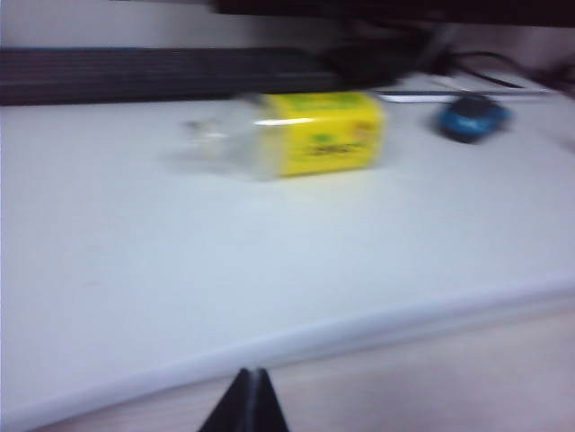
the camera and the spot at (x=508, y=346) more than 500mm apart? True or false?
false
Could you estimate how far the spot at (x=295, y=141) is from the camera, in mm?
The spot at (x=295, y=141) has a depth from the camera of 306mm.
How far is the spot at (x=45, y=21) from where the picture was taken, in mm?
From where the picture was taken, the spot at (x=45, y=21) is about 475mm away.
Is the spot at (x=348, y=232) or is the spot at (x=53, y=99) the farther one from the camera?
Looking at the spot at (x=348, y=232) and the spot at (x=53, y=99), the one further back is the spot at (x=53, y=99).
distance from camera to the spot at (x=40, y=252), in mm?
The distance between the lens and the spot at (x=40, y=252) is 239mm.
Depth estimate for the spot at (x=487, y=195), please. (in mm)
The range from the camera to the spot at (x=487, y=195) is 343mm.
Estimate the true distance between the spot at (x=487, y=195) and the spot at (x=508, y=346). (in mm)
The Euclidean distance from the spot at (x=487, y=195) to the spot at (x=508, y=346) measures 121mm.
